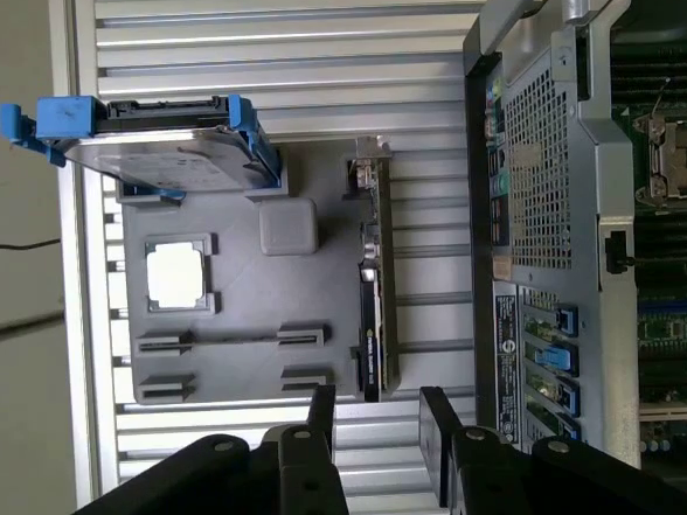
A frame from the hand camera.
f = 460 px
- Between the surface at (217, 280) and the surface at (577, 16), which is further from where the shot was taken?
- the surface at (217, 280)
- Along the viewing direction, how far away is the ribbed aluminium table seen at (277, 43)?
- 37.7cm
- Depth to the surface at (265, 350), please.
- 37.3cm
